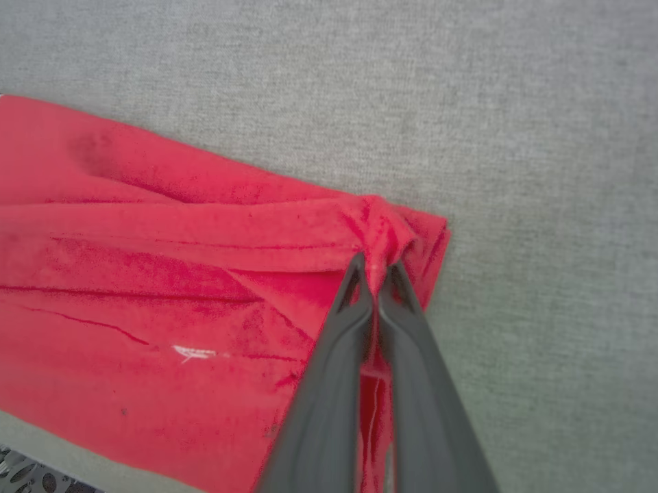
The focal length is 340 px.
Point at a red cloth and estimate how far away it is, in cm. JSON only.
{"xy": [143, 259], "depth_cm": 14.5}
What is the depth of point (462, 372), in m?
0.12
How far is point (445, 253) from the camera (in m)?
0.12
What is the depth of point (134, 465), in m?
0.15
